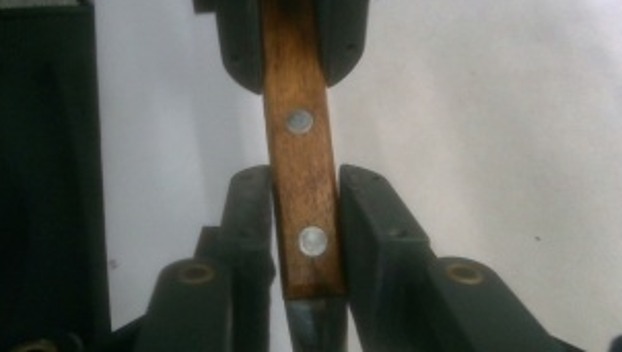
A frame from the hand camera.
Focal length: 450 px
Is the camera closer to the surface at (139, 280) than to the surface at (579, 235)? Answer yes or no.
Yes.

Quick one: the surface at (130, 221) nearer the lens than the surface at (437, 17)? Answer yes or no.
Yes.

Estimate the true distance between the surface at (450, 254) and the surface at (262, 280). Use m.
0.103

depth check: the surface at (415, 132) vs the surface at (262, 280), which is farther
surface at (415, 132)

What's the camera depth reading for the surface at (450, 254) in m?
0.157

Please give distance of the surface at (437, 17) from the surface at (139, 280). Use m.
0.153

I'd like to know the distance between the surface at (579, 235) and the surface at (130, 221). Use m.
0.155

